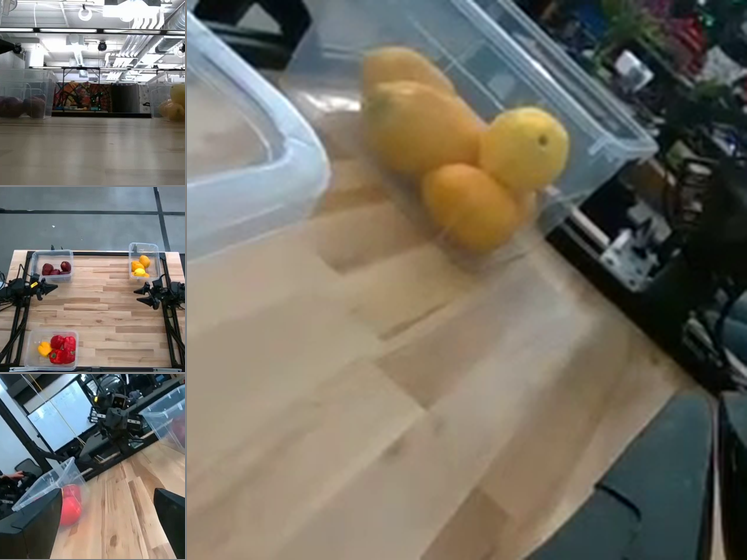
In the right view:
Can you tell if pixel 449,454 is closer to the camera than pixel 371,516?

No

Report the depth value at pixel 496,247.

About 59.0 centimeters

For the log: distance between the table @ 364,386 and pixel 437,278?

About 15.6 centimeters

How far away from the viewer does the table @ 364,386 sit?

About 39.3 centimeters

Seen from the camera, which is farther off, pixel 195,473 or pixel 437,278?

Pixel 437,278

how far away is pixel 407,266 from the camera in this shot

About 51.8 centimeters

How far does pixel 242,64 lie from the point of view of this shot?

About 19.6 centimeters

